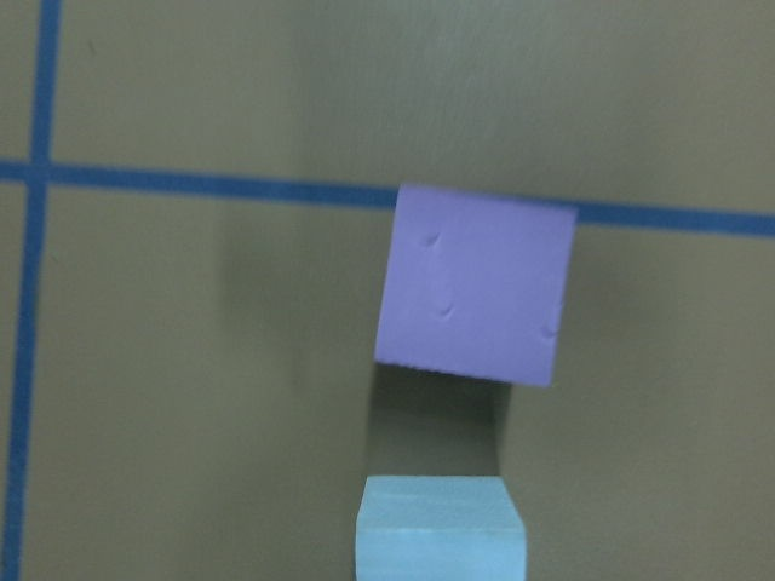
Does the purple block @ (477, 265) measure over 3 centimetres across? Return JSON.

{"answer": true}

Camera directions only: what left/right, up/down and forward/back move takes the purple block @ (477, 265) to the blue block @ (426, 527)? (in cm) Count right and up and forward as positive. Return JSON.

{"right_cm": -1.7, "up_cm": -8.9, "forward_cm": 0.0}

